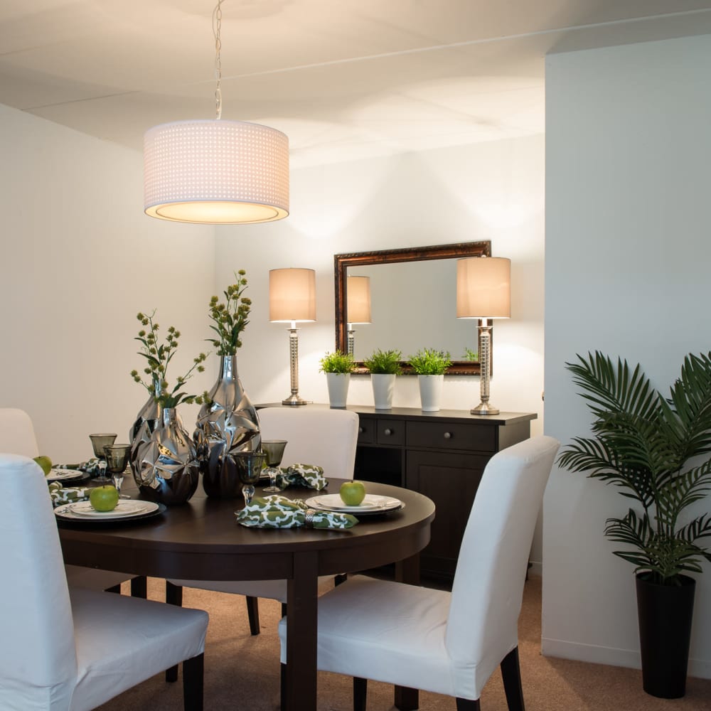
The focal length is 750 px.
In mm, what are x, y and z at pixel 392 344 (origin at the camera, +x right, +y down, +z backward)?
(212, -64, -4379)

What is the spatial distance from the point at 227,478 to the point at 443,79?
198 cm

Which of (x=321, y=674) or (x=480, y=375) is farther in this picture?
(x=480, y=375)

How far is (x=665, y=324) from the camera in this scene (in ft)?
9.41

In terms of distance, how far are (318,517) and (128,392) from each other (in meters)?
2.68

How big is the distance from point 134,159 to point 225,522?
3.00 metres

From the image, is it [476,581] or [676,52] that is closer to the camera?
[476,581]

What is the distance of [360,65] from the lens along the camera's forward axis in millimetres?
3084

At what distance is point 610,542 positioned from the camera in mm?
2961

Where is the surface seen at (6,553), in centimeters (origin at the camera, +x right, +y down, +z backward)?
(-75, 42, -162)

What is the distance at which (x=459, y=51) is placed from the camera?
294 centimetres

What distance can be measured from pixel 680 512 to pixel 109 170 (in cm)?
333

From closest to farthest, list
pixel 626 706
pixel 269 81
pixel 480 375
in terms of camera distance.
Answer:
1. pixel 626 706
2. pixel 269 81
3. pixel 480 375

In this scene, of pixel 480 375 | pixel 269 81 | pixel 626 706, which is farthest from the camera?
pixel 480 375

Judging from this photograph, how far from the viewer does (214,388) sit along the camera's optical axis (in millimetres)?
2391

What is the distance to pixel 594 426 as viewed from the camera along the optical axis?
9.40ft

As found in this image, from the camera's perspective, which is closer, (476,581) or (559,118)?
(476,581)

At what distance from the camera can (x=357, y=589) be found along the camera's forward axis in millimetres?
2205

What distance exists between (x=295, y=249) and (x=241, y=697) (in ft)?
9.28

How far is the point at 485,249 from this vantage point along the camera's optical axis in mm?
4094

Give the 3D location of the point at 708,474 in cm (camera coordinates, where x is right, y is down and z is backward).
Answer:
(129, 44, -277)

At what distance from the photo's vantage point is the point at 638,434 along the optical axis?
8.75ft

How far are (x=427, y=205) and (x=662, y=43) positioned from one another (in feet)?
5.42
